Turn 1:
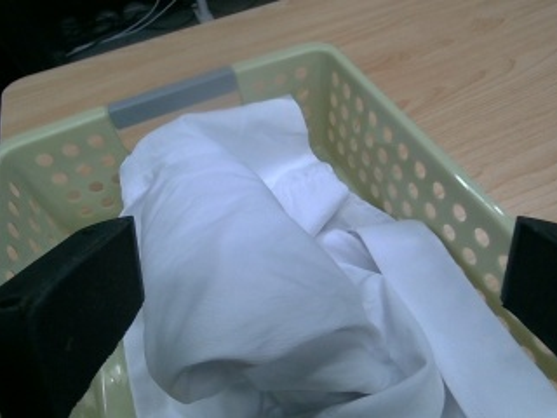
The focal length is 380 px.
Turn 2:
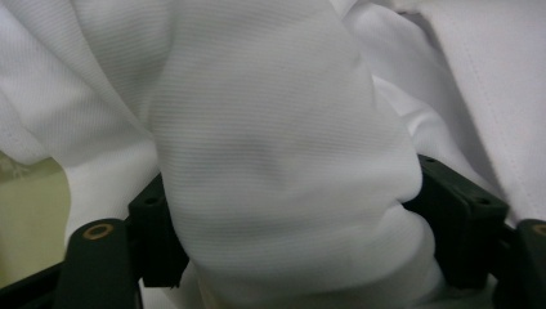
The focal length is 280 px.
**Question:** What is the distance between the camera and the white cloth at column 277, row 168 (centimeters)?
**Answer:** roughly 7 cm

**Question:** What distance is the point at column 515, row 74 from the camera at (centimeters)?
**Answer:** roughly 8 cm

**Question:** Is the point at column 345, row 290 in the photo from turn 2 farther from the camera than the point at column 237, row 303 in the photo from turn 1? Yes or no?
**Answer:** no

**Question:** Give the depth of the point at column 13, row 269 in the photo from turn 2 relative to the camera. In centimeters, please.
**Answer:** roughly 10 cm

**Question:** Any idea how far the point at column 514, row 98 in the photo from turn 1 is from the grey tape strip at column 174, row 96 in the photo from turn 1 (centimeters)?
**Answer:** roughly 28 cm

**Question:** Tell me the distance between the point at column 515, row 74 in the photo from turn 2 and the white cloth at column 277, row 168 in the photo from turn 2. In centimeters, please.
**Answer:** roughly 7 cm

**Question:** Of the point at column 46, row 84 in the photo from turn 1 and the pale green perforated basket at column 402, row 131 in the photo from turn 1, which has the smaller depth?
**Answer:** the pale green perforated basket at column 402, row 131 in the photo from turn 1

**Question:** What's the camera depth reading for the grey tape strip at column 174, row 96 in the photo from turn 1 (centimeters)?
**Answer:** roughly 23 cm

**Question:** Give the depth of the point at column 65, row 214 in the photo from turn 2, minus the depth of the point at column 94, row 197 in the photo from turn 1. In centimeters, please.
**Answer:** -16 cm

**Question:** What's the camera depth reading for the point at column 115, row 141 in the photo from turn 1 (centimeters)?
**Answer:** roughly 23 cm

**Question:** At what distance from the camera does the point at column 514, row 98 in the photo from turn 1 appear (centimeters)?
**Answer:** roughly 32 cm

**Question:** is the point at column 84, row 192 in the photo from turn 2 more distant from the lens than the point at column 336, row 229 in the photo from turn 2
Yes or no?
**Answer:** yes

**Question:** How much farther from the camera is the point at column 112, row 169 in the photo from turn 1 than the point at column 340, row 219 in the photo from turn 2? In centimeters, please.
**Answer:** 18 cm

